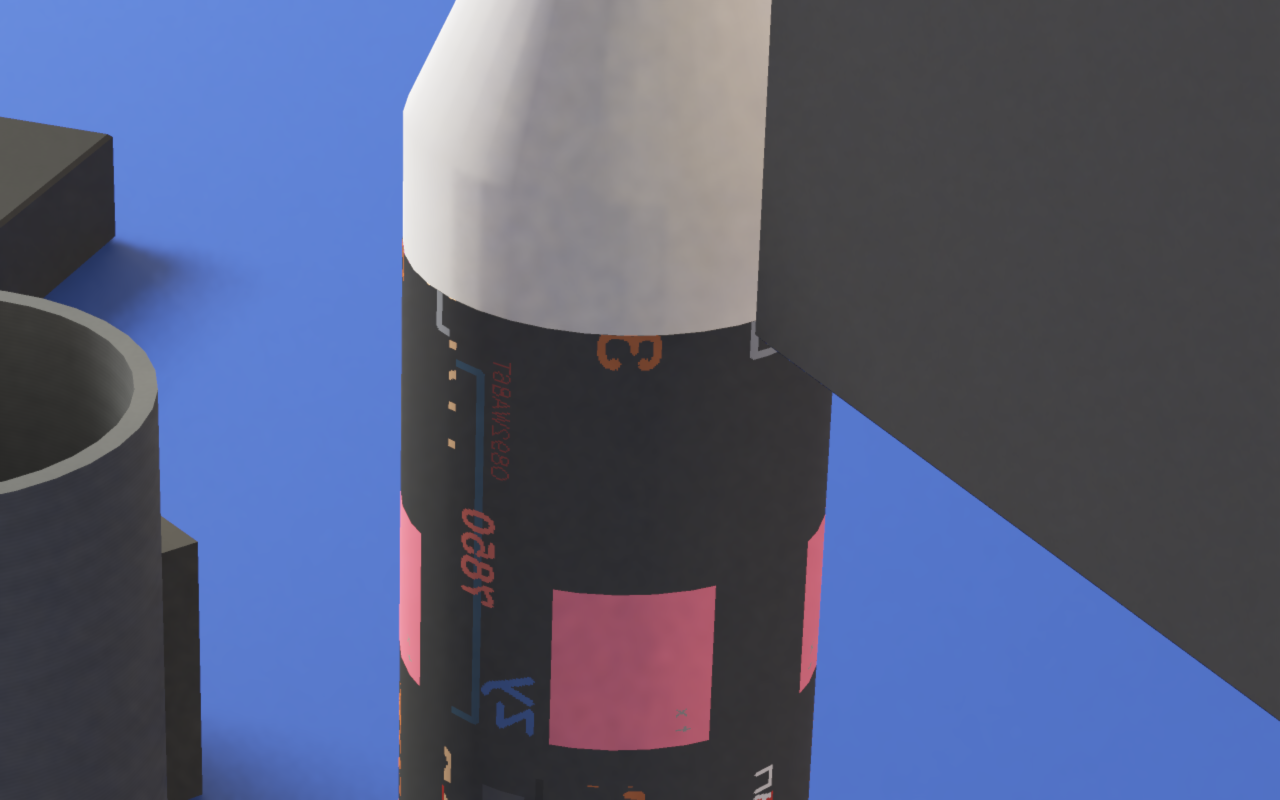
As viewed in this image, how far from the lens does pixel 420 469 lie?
54.5cm

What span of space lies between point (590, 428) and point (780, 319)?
0.04 metres

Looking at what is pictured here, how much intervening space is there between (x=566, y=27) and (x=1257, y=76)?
0.13 metres

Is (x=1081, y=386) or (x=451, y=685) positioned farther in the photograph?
(x=451, y=685)

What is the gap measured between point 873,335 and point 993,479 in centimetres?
2.7

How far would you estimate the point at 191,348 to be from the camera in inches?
30.33

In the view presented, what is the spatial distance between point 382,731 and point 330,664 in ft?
0.08

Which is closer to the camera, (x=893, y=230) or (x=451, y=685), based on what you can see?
(x=893, y=230)

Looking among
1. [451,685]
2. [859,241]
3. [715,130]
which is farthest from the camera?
[451,685]

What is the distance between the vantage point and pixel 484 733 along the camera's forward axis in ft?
1.80

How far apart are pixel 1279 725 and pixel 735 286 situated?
0.581ft

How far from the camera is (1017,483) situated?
45.9cm

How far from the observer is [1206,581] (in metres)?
0.43

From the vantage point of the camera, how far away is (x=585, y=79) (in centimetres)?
51.0

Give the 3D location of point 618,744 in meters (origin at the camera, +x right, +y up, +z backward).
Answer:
(-0.003, -0.047, -0.545)

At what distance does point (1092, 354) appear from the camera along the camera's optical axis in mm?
441

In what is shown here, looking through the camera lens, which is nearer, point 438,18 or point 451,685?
point 451,685

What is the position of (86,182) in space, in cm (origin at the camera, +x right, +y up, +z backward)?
(-11.0, 4.3, -79.7)

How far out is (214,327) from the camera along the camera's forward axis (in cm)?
77.9

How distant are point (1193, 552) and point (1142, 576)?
0.035 ft

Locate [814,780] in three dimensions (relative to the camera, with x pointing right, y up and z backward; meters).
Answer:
(0.028, -0.060, -0.635)

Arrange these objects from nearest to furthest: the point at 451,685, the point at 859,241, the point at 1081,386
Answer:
the point at 1081,386, the point at 859,241, the point at 451,685

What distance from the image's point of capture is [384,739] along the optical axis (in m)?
0.64
